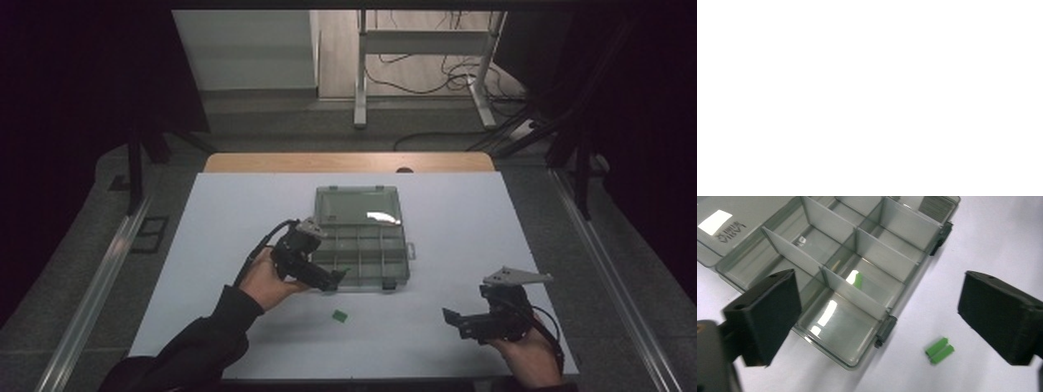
**Judging by depth only, is point (860, 238) nearer to the viewer than the dark latch at (884, 330)? Yes or no?**
no

**Compared with point (713, 285), is point (992, 268) closer to the camera? Yes or no?**
no

**Check whether the distance from the camera to point (838, 239) is below 4 in. Yes or no?**
no

**what's the real distance the dark latch at (884, 330) to point (756, 220)
Reply in plain English.**
Straight line: 6.6 in.

**depth from camera for point (990, 281)
Reply in plain English.**
Close to 3.0 in.

**Can you measure point (747, 344) to point (990, 281)? Reply in plain English.**
Around 3.8 in.

**Which one is less deep in the scene, point (747, 344) or point (756, 220)? Reply in plain English.**
point (747, 344)

